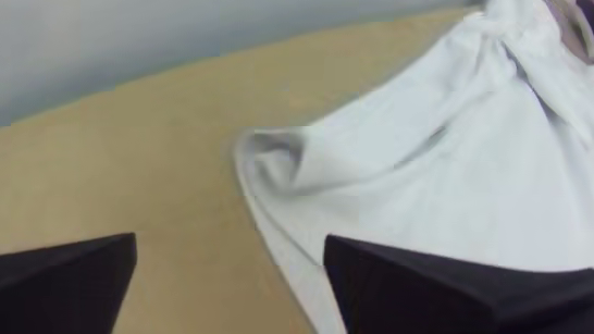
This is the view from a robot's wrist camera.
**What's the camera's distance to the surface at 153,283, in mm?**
approx. 219 mm

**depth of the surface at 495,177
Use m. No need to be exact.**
approx. 0.30 m

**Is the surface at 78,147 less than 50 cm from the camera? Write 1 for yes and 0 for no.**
1

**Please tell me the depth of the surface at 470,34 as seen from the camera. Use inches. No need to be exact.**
approx. 17 in

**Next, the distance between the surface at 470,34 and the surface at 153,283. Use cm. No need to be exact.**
approx. 46 cm

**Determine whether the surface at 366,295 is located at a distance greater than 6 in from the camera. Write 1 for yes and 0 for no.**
0

